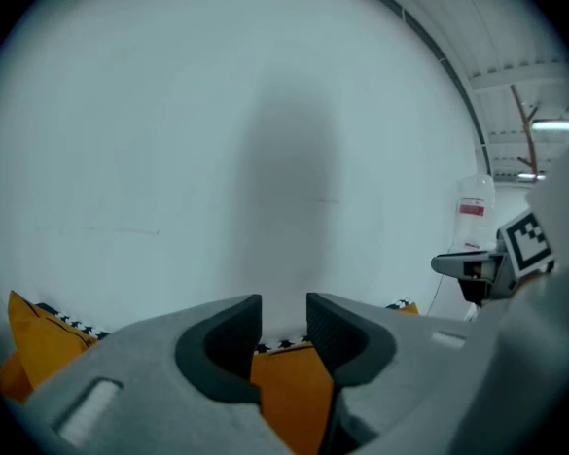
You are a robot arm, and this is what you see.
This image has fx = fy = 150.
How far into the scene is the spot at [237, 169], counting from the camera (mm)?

255

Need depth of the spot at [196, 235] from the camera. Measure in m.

0.251

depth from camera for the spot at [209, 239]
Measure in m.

0.259

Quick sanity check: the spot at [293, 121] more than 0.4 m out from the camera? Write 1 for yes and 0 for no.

0

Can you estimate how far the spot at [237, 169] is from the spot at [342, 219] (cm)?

25.5

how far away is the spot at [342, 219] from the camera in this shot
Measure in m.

0.336

